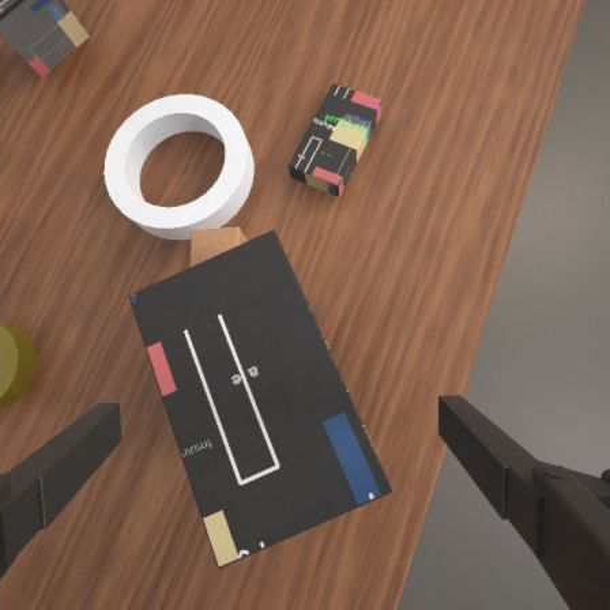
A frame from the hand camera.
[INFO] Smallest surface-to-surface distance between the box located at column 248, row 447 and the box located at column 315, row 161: 8.2 cm
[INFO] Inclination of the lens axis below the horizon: 77 deg
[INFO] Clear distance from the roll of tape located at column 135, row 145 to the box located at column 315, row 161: 2.9 cm
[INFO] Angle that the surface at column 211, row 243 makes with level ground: 0 deg
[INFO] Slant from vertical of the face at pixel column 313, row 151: 90 deg
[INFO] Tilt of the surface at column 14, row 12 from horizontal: 90 deg
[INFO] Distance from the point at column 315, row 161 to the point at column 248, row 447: 21.8 cm
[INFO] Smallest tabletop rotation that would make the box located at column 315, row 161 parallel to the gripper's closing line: 62 deg
